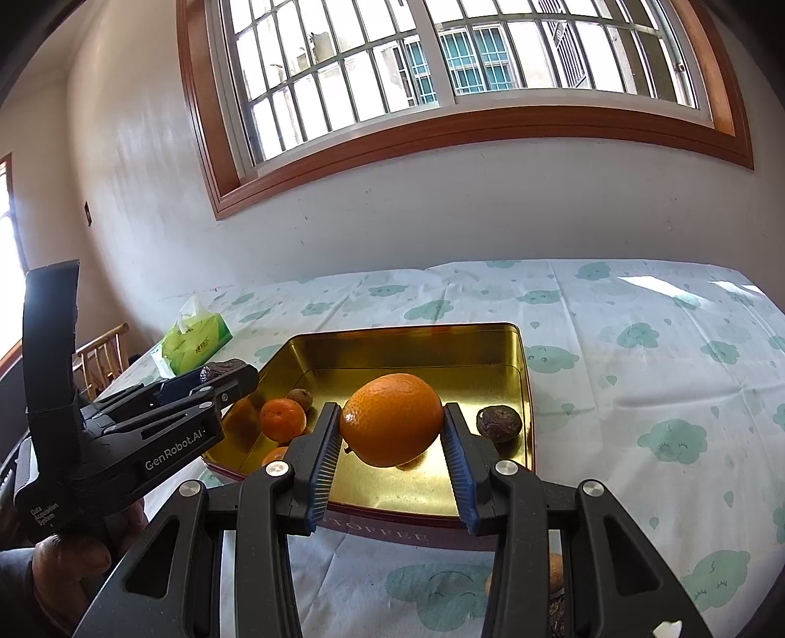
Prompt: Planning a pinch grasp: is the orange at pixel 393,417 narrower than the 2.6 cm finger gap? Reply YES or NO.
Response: NO

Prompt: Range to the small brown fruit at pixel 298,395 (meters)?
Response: About 0.272 m.

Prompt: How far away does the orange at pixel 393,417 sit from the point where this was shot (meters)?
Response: Maybe 0.101 m.

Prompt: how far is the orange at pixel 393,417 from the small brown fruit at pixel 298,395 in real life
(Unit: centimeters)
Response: Roughly 19.5 cm.

